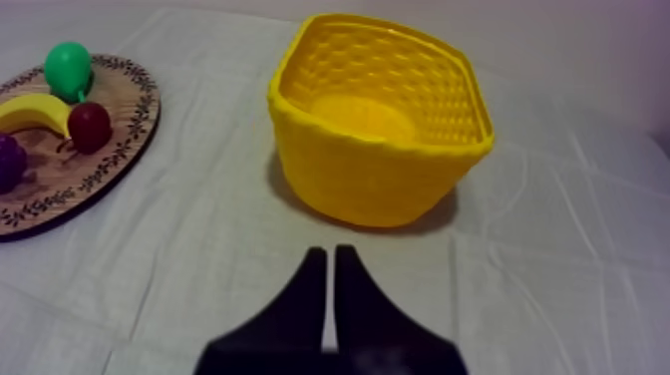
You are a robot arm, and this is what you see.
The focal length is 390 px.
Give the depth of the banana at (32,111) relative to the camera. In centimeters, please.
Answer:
31.7 cm
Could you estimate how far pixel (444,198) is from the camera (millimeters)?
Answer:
380 mm
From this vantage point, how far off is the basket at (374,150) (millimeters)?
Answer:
253 mm
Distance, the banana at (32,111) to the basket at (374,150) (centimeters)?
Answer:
37.4 cm
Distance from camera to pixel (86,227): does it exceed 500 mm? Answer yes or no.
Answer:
no
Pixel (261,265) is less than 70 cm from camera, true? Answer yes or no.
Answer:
yes
